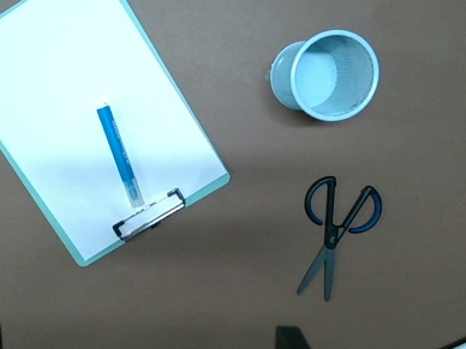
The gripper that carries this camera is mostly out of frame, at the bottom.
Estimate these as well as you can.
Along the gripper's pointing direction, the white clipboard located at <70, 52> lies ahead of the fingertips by 403 millimeters.
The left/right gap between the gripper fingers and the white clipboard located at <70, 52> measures 107 millimeters left.
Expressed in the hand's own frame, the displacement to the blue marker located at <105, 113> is 65 millimeters left, 80 millimeters up and 392 millimeters forward.
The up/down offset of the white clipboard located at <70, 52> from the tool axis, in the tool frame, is 152 millimeters up.
